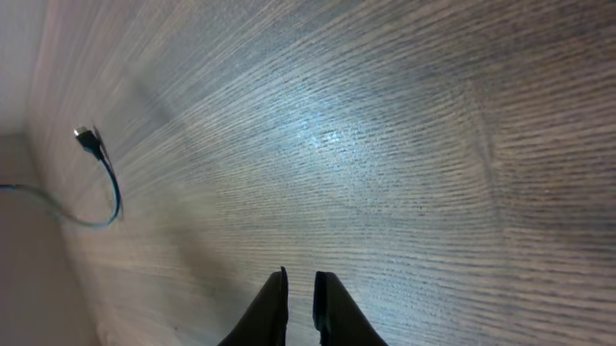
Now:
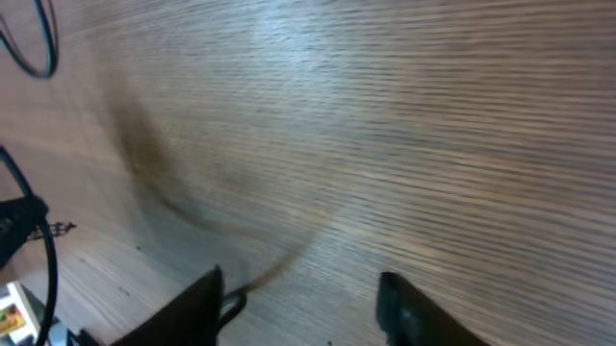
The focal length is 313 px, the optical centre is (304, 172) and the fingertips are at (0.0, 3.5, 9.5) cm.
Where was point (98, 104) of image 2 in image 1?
[154, 230]
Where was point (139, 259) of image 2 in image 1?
[177, 336]
